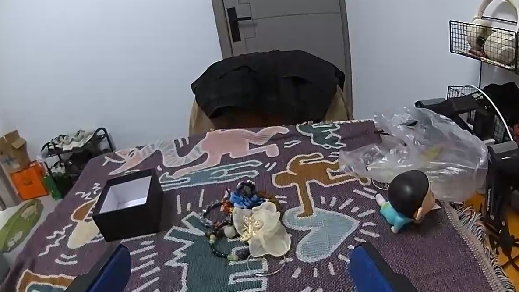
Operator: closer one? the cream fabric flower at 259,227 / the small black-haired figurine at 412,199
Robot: the small black-haired figurine
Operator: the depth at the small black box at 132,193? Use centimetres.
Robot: around 50.6 centimetres
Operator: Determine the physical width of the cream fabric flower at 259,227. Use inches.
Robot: around 2.4 inches
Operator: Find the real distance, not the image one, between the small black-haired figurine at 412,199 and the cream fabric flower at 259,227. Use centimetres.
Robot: around 21.1 centimetres
